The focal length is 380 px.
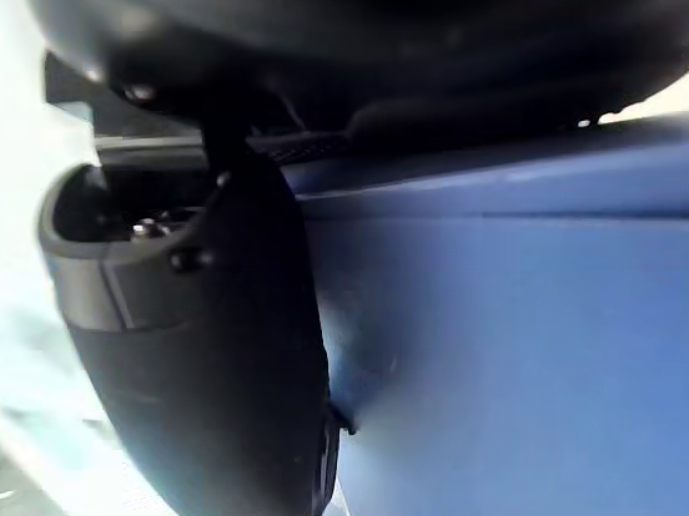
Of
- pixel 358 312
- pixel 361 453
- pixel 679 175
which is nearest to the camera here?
pixel 679 175

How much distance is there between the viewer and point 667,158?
0.095 ft

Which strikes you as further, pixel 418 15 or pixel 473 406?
pixel 473 406

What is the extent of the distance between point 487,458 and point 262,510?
0.143ft

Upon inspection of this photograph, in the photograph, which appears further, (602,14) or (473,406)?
(473,406)

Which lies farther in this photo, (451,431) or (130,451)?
(451,431)

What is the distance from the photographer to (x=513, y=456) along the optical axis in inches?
2.39

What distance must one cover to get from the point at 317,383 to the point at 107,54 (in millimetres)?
52

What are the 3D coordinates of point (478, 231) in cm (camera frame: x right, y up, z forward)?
(1.6, 0.3, 4.4)

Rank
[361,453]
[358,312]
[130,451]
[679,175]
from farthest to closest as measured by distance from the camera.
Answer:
1. [361,453]
2. [358,312]
3. [130,451]
4. [679,175]

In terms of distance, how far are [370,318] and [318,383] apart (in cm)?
1.7

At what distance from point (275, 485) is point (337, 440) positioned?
0.036 meters

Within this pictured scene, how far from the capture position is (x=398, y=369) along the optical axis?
77 millimetres

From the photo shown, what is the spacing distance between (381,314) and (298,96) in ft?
0.125

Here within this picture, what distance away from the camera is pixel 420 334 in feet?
0.206

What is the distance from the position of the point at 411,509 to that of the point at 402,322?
3.13 inches

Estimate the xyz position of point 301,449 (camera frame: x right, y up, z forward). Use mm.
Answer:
(-7, -32, 64)

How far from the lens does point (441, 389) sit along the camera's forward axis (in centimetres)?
7.0

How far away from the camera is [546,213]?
0.123 ft

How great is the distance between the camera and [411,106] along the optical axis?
5.2cm

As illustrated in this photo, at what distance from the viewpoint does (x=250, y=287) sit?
0.048 m

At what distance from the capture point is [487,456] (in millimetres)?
74

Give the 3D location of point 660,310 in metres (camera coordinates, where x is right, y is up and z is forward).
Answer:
(0.029, -0.005, 0.033)
